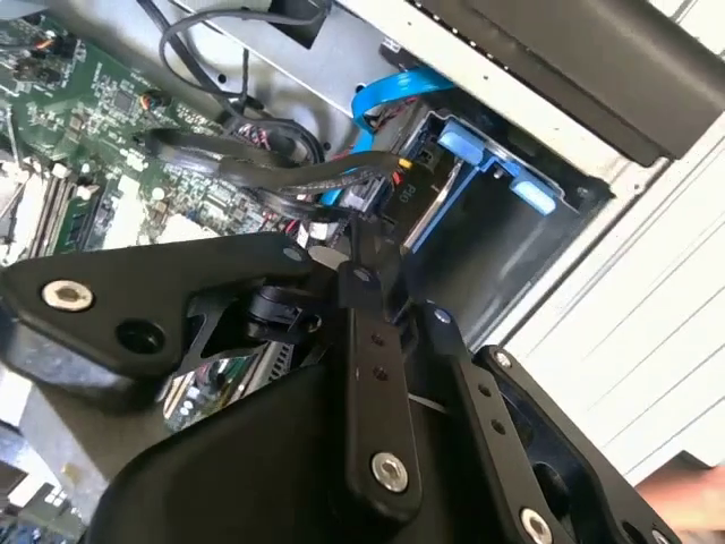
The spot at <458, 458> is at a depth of 8 cm.
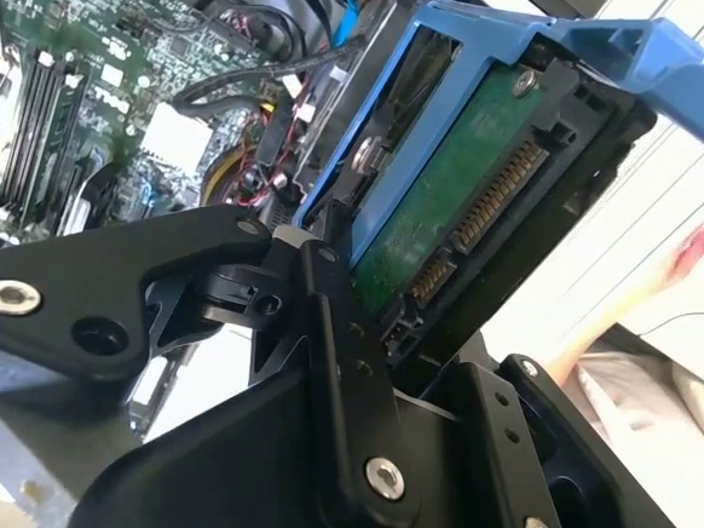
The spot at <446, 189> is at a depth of 11 cm.
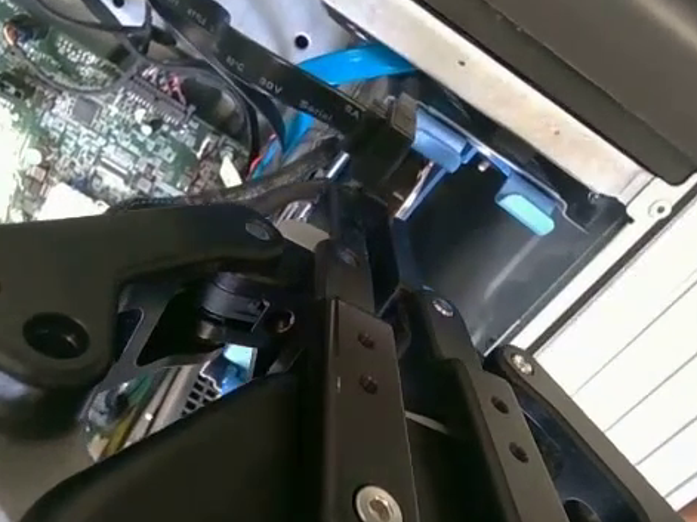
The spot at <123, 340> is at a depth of 9 cm.
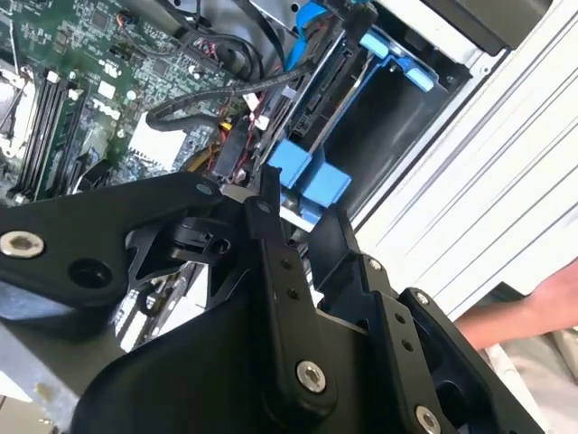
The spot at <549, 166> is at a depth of 37 cm.
